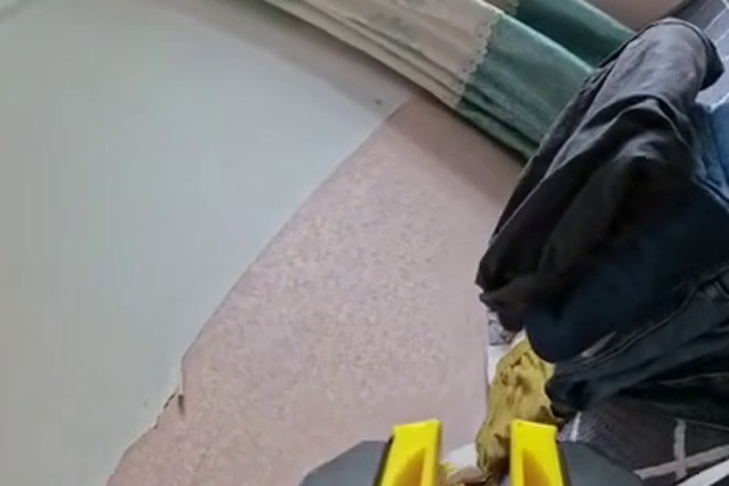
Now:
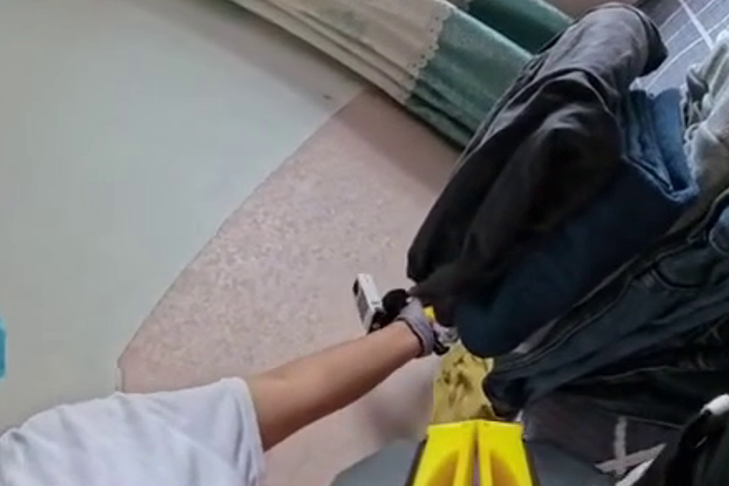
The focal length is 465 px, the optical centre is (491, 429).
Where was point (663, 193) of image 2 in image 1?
out of view
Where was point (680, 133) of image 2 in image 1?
out of view
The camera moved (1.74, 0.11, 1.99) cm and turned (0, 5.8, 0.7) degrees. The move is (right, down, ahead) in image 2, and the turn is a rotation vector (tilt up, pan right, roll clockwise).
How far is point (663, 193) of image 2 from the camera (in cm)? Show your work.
Same point in image 1: out of view, so can't triangulate
Depth by eye ≈ 21.4 cm
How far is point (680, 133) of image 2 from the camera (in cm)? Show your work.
Same point in image 1: out of view, so can't triangulate
Depth by eye ≈ 24.4 cm
